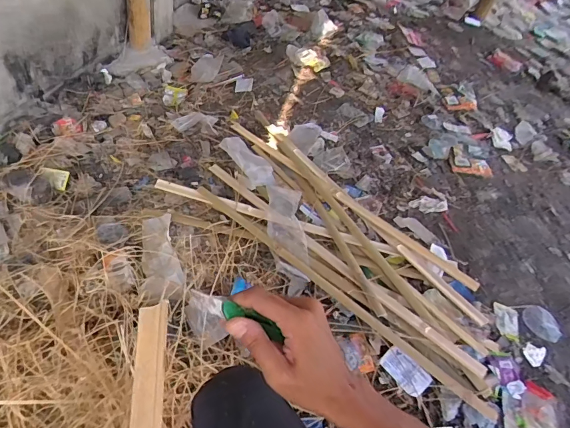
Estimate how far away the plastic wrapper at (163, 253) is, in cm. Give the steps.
Opposite edges: (165, 213), (165, 299)
Physical size ~ 22.5 cm
Size in the image = 299 - 213 = 86 px
Focal length ~ 390 px
Distance from the camera = focal length * physical size / size in the image = 390 * 22.5 / 86 = 102.0 cm
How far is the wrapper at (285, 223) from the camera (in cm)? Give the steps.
Opposite edges: (267, 186), (308, 262)
Physical size ~ 25.1 cm
Size in the image = sqrt((308 - 267)**2 + (262 - 186)**2) = 86 px
Distance from the camera = focal length * physical size / size in the image = 390 * 25.1 / 86 = 113.8 cm
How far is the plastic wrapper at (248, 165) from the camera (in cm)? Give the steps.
Opposite edges: (231, 136), (266, 185)
Physical size ~ 20.0 cm
Size in the image = sqrt((266 - 231)**2 + (185 - 136)**2) = 60 px
Distance from the camera = focal length * physical size / size in the image = 390 * 20.0 / 60 = 130.0 cm
